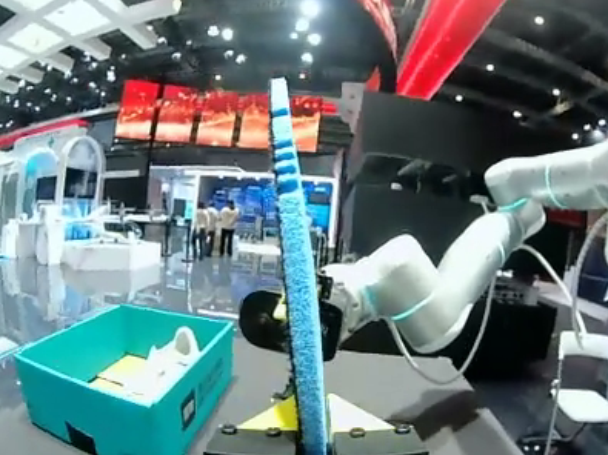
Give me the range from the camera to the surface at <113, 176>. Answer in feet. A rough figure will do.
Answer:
about 19 ft
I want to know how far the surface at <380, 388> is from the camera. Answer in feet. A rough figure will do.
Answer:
about 2 ft
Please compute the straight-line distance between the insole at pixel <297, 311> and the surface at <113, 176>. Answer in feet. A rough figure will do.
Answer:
about 24 ft
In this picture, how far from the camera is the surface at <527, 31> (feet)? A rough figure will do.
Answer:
about 11 ft
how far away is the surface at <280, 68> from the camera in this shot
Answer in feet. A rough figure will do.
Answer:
about 20 ft
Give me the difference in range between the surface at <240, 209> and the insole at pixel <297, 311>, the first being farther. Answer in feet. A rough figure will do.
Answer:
about 21 ft
